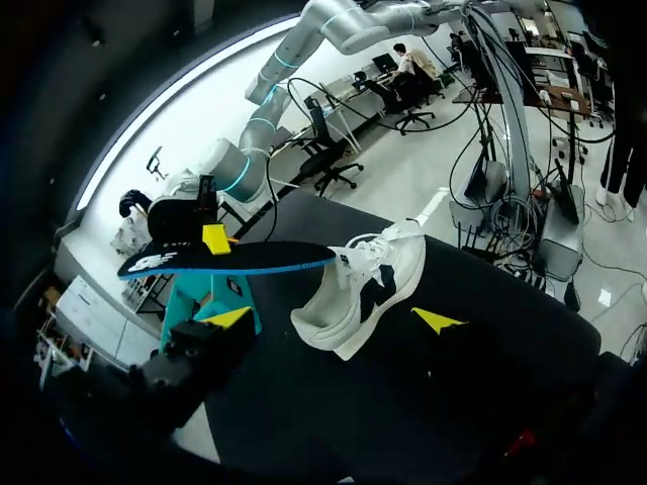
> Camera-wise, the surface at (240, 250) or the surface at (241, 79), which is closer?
surface at (240, 250)
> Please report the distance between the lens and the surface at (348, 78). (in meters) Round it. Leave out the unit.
2.96
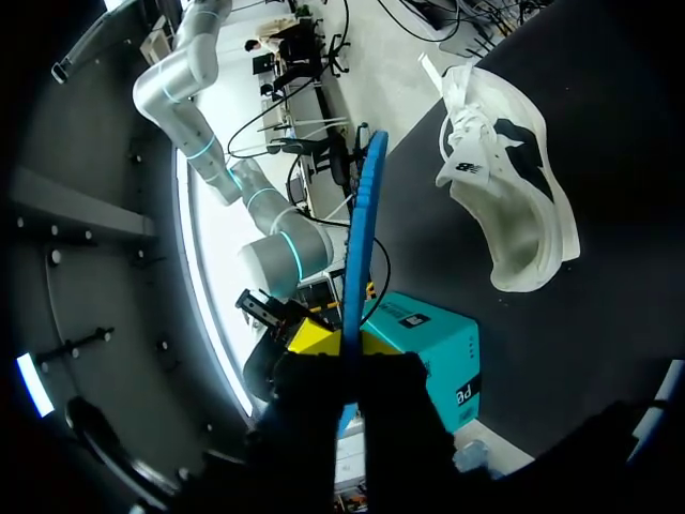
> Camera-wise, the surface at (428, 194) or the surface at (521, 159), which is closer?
surface at (521, 159)
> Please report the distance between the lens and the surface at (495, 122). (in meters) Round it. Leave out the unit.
0.17
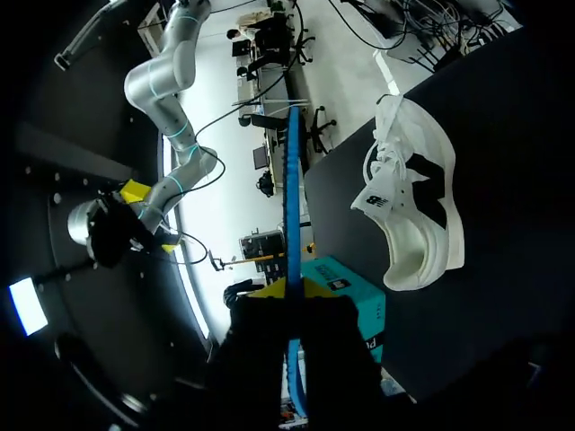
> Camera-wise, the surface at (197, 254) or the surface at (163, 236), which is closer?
surface at (163, 236)
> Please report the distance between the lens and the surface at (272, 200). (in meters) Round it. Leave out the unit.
3.21
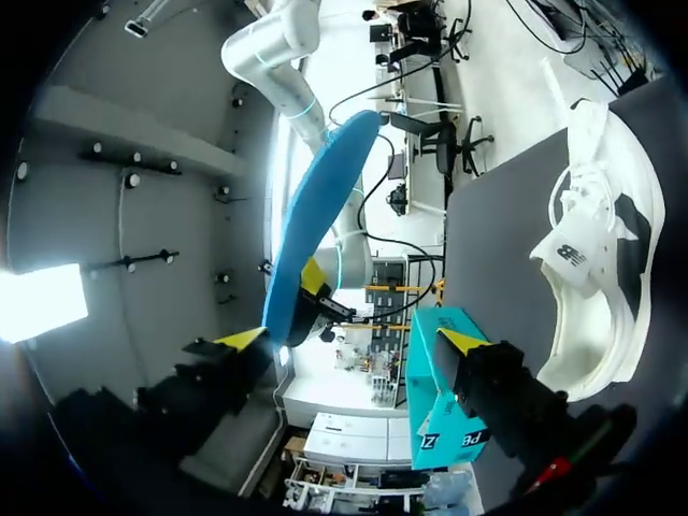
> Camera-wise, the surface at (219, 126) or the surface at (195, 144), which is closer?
surface at (195, 144)
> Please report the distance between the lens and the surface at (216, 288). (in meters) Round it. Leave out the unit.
2.97
